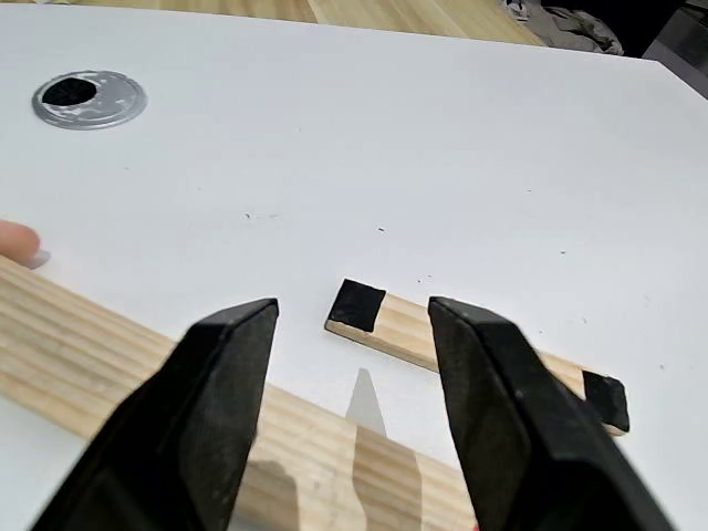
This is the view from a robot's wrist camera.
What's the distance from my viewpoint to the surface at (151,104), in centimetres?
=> approx. 20.8 centimetres
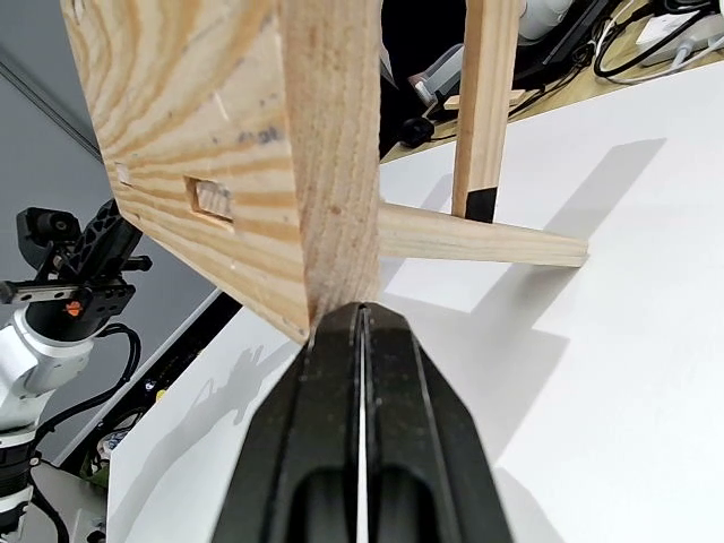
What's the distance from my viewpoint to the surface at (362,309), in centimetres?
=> approx. 9.4 centimetres
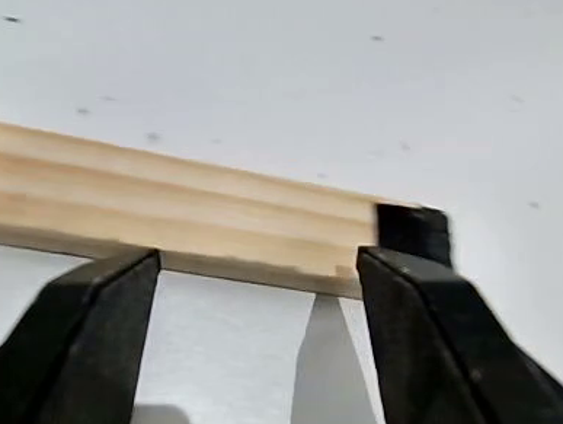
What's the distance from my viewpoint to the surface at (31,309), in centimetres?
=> approx. 6.3 centimetres
